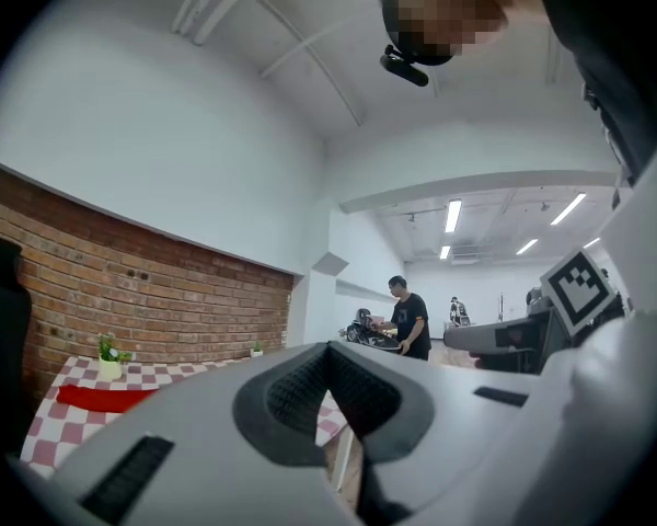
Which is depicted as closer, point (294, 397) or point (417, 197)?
point (294, 397)

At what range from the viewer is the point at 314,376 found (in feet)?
0.29

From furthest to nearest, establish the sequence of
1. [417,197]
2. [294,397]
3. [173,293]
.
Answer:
[417,197] → [173,293] → [294,397]

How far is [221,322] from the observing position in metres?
0.90

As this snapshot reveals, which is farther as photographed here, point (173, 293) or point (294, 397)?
point (173, 293)

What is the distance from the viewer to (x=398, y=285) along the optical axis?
172.0 centimetres

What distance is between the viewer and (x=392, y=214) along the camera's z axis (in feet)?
10.73

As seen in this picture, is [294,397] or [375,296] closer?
[294,397]

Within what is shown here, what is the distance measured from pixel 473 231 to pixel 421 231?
4.990ft

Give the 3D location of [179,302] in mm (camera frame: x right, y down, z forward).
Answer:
(-804, 217, 695)

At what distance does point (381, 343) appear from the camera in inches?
57.56

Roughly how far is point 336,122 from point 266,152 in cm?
109.0

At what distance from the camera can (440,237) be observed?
4033 millimetres

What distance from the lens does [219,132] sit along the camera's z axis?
2.472 feet

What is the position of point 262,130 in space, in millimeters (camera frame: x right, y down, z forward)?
(-511, -1031, 1033)

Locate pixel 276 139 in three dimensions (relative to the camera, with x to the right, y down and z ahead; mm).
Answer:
(-431, -1037, 1164)

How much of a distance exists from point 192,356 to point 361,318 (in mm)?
2377

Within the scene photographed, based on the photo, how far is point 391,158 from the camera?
1327 millimetres

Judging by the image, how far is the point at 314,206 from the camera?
1.53 meters

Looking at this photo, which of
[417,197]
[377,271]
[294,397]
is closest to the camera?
[294,397]

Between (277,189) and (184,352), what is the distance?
4.103 feet

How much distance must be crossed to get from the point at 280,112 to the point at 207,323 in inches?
72.36
